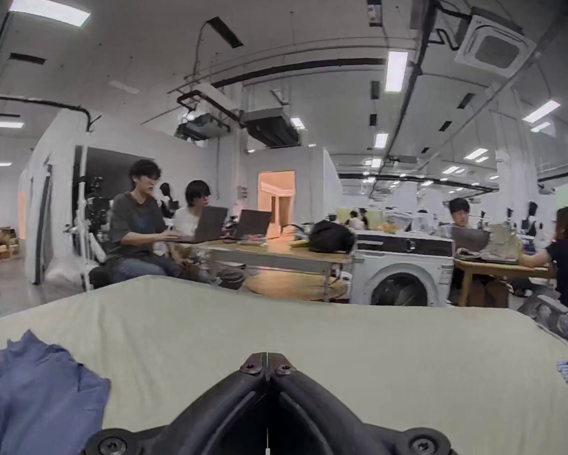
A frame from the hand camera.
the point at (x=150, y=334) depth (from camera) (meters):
0.491
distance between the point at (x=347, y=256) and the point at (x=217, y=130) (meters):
5.804
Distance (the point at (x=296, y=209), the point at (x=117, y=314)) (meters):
5.943
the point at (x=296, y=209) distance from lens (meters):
6.385
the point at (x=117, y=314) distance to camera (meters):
0.567
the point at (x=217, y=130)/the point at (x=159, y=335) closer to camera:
point at (x=159, y=335)
